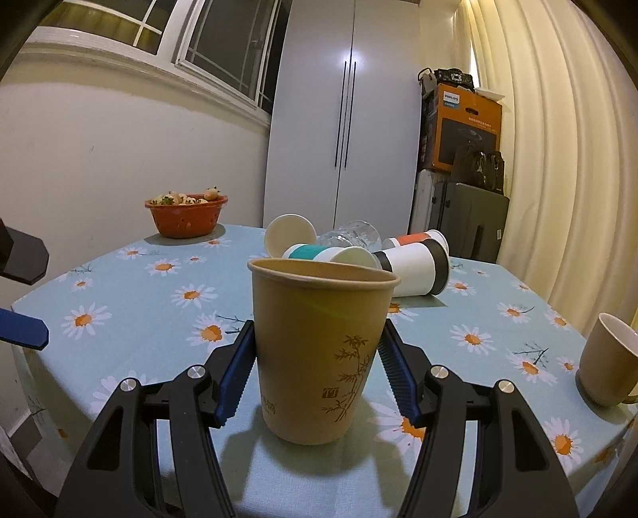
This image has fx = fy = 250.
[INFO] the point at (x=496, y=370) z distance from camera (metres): 0.161
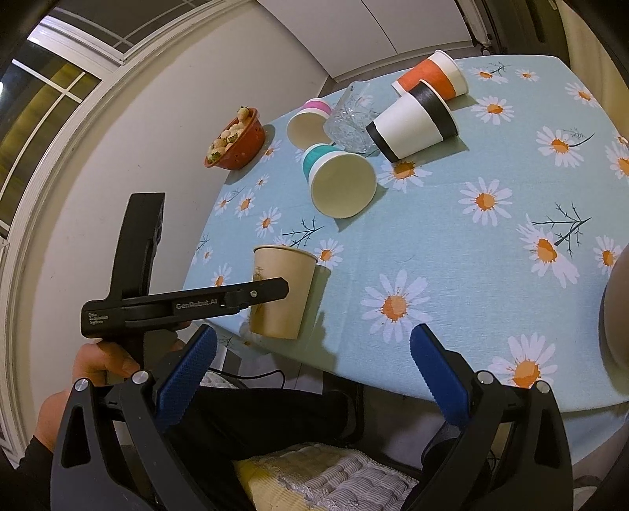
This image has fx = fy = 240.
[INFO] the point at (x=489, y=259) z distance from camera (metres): 0.162
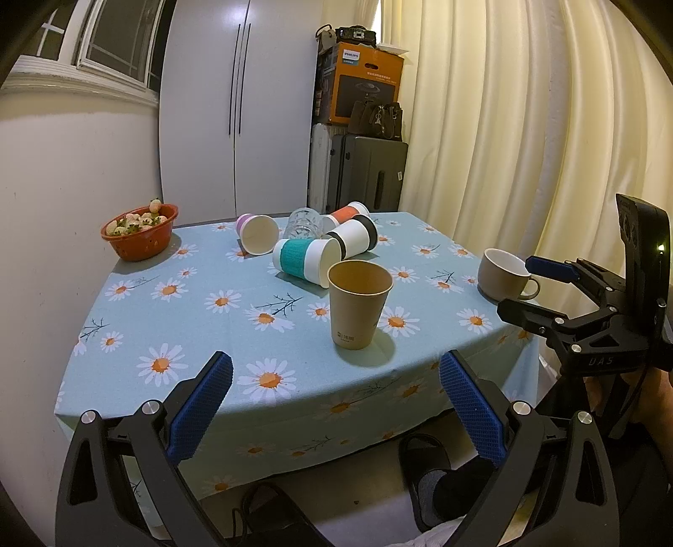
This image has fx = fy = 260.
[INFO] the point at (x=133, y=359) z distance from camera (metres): 0.232
